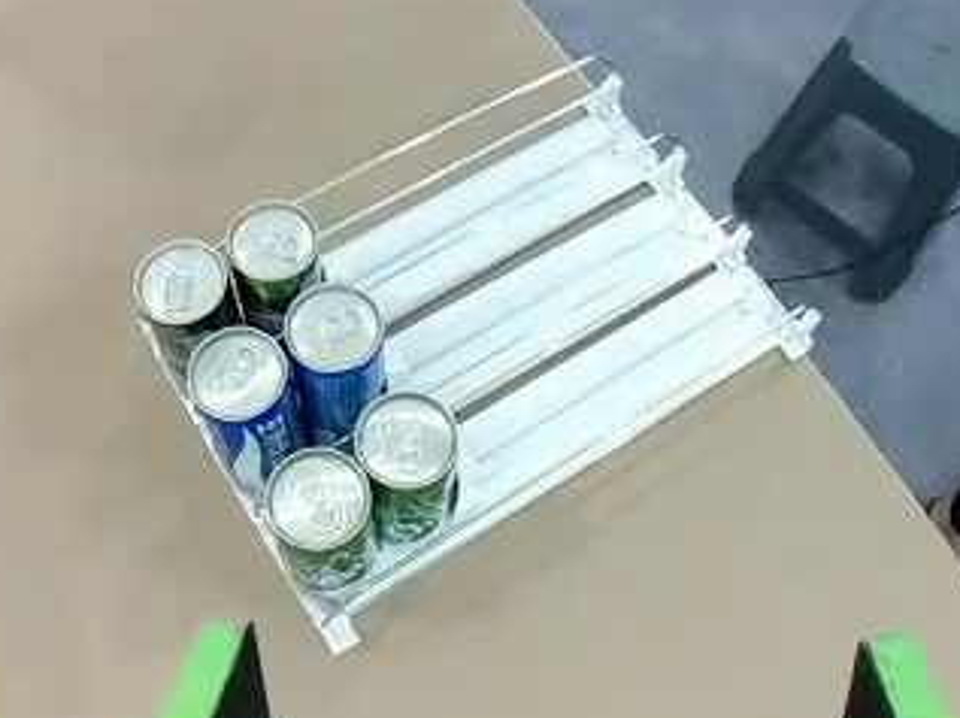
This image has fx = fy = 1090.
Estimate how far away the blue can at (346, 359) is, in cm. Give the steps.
Actual size ≈ 4.5 cm
Opposite edges: (297, 372), (382, 350)
Apparent size = √((382 - 297)² + (372 - 350)²) = 88 px
Depth = focal length × actual size / apparent size = 1090 × 4.5 / 88 = 55.7 cm
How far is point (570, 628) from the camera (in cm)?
64.3
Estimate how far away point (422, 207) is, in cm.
74.7
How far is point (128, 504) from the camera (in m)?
0.645
